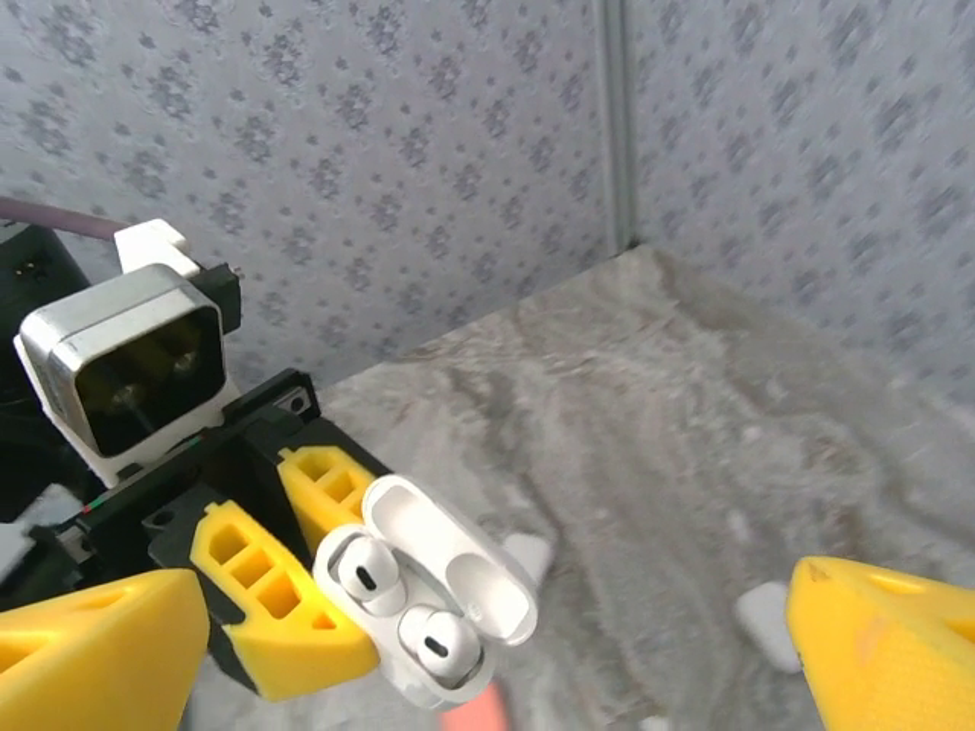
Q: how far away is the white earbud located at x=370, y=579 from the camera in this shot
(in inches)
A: Close to 6.1 in.
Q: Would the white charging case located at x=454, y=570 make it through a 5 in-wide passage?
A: Yes.
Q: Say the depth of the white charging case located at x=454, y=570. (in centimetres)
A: 16.1 cm.
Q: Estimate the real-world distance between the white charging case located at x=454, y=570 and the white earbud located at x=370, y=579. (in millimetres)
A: My estimate is 22 mm.
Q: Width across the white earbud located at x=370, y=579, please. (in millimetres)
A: 14 mm, roughly.
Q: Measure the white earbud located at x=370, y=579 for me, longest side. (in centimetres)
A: Approximately 2.2 cm.
